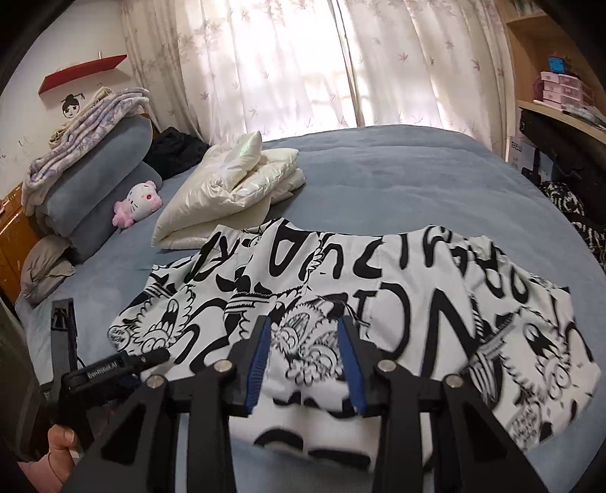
> So how far away from us is the bed at (398,182) in this picture?
501 millimeters
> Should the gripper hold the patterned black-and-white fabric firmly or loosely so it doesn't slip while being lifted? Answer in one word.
Firmly
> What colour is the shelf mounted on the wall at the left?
Bright red
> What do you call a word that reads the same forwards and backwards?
A word that reads the same in both directions is called a palindrome.
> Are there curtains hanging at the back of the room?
Yes, light curtains are hanging across the back of the room.
